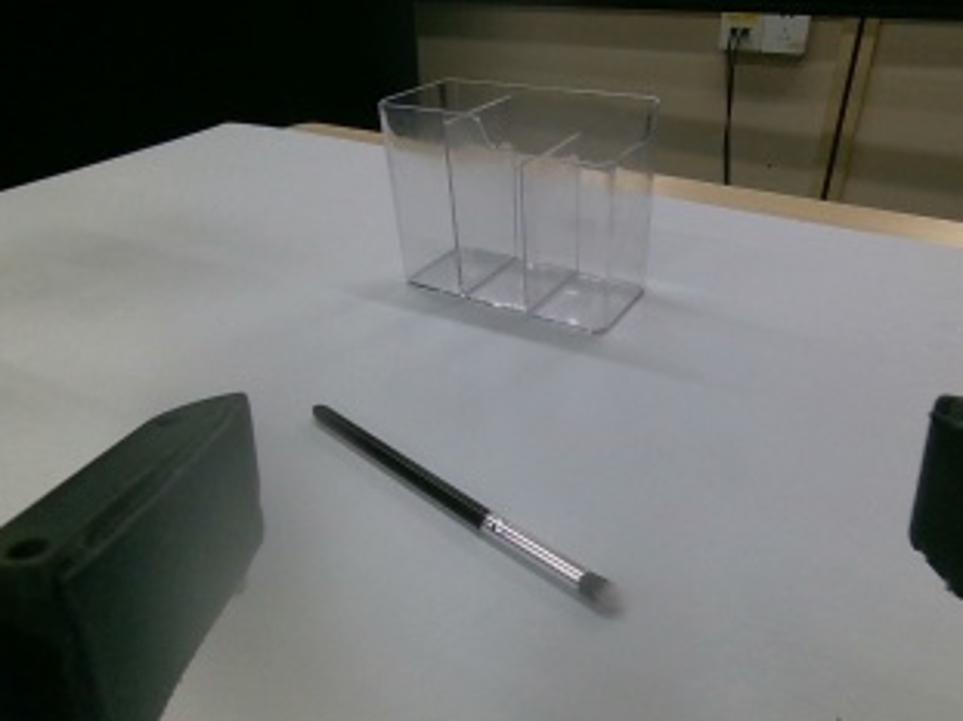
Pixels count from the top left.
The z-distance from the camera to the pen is 20.5 centimetres.
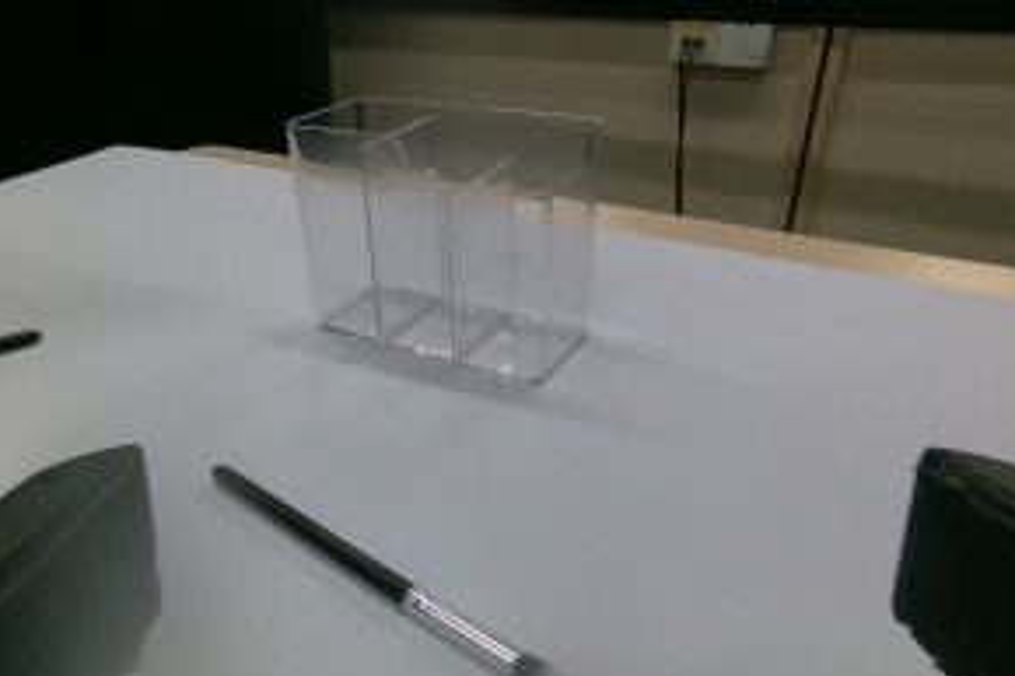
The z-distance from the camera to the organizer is 30.4 centimetres.
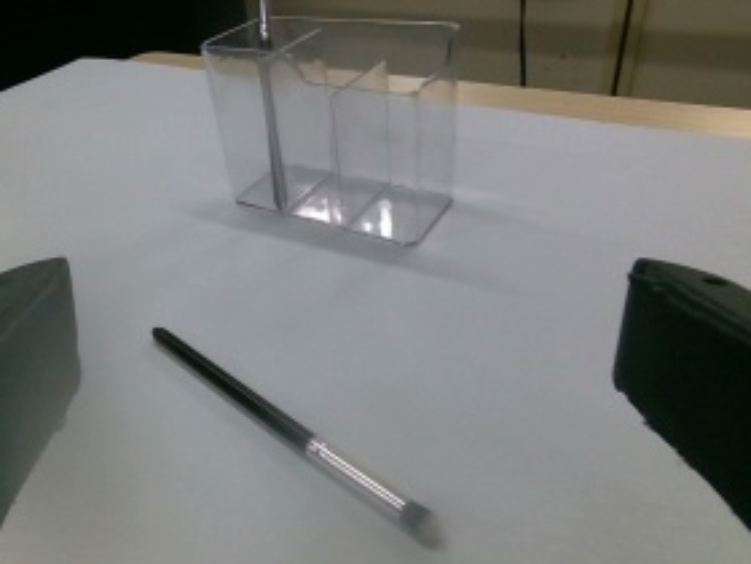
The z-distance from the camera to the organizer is 28.3 centimetres.
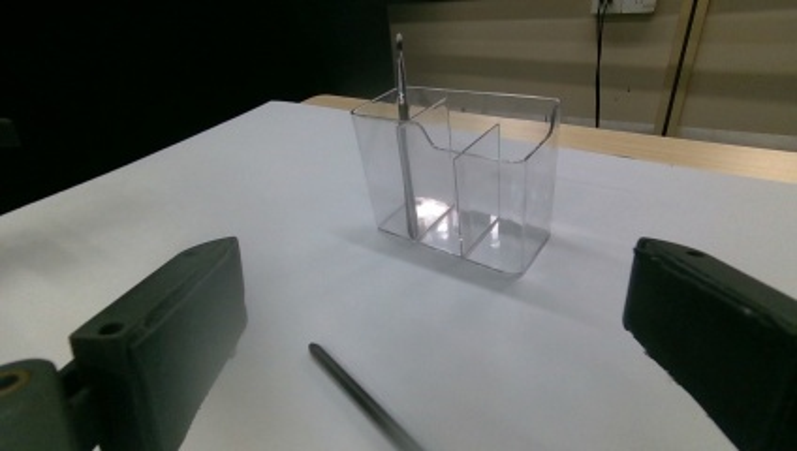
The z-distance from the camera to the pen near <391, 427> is 19.5 centimetres.
